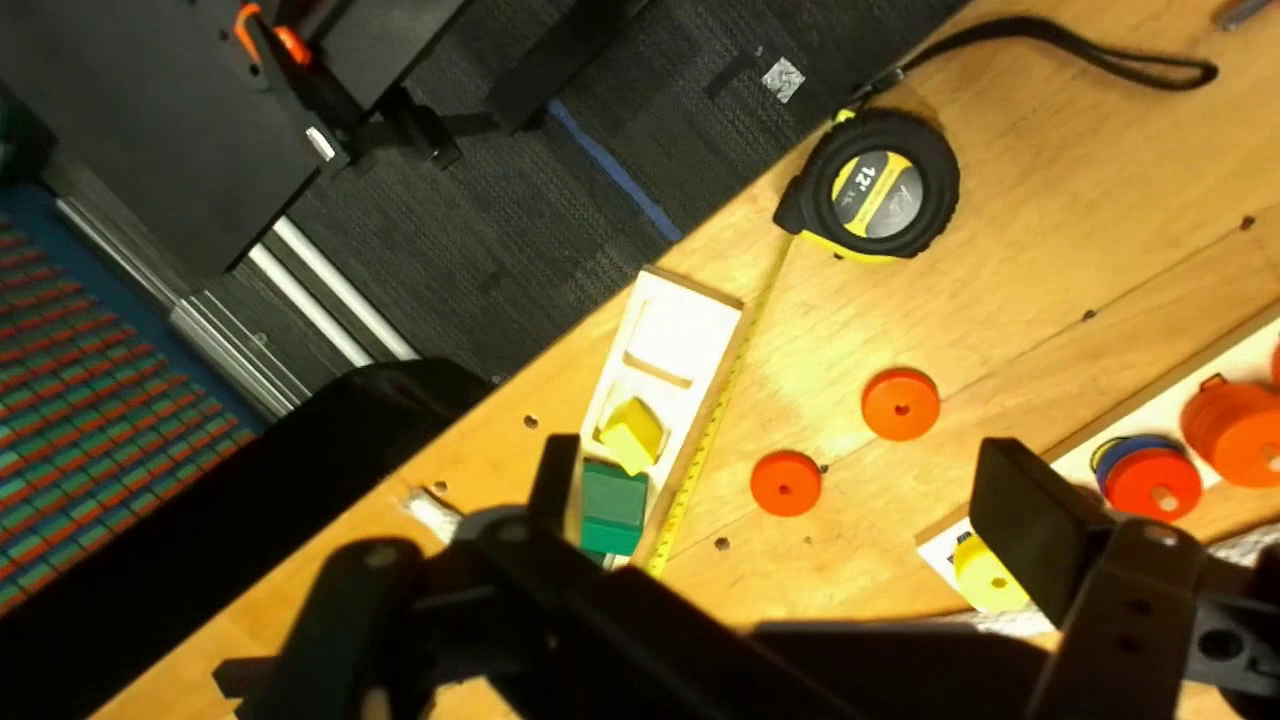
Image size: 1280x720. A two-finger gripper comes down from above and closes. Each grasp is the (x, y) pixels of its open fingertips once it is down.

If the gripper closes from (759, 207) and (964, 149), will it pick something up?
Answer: Yes

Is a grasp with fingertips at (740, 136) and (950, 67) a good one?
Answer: No

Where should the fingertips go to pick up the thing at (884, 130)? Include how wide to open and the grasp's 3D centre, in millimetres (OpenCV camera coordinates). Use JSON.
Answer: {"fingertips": [[790, 136], [955, 230]], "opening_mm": 85, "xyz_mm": [102, -80, 324]}

